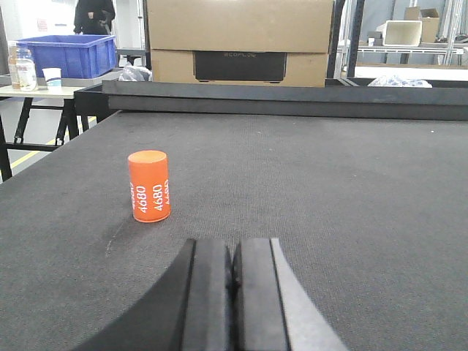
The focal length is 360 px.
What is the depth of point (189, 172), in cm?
58.9
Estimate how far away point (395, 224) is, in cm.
44.8
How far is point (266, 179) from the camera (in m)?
0.57
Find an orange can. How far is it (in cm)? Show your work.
Pixel: (149, 186)
Endpoints: (147, 150), (151, 222)
Apparent size = √((151 - 147)² + (222 - 150)²) = 72 px
Real size ≈ 8.8 cm
Distance from the camera = focal length · real size / apparent size = 360 · 8.8 / 72 = 44.0 cm
